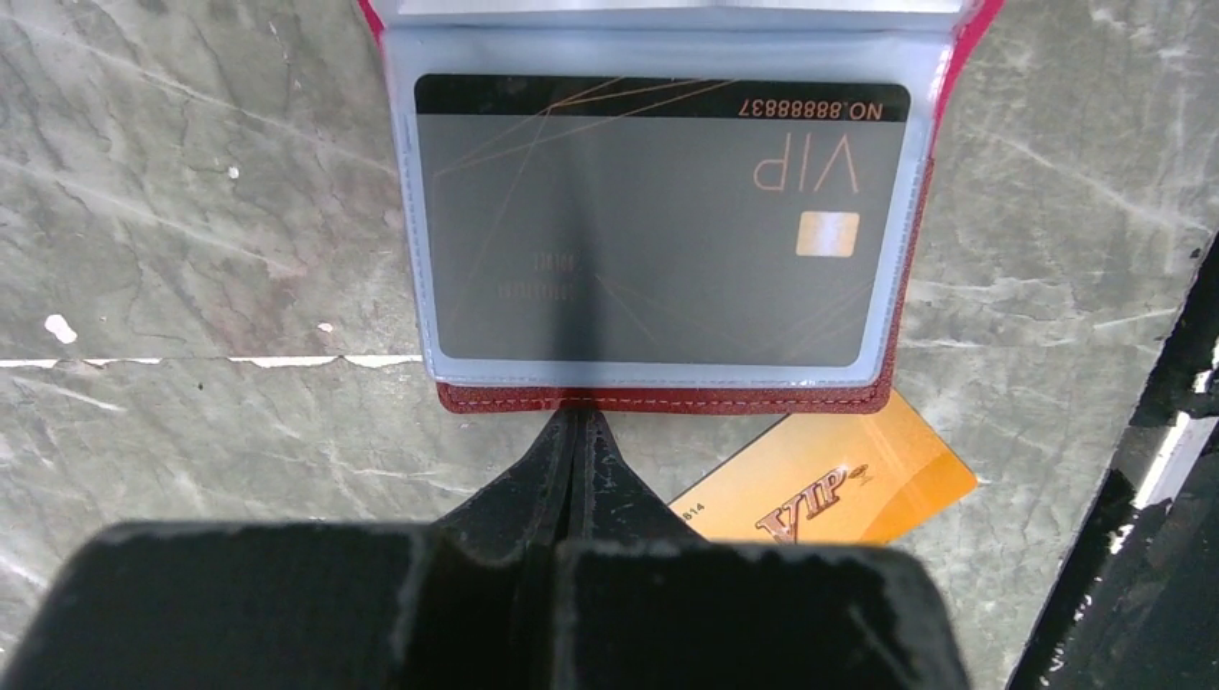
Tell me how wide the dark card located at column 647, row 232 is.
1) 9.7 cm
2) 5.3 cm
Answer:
2)
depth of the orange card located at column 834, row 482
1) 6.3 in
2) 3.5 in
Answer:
1)
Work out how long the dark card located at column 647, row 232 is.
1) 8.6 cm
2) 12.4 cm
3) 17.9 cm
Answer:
1)
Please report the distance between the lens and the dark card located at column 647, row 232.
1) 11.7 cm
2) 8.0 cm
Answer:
1)
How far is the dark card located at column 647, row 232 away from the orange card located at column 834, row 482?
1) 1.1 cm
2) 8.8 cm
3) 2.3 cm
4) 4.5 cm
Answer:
2)
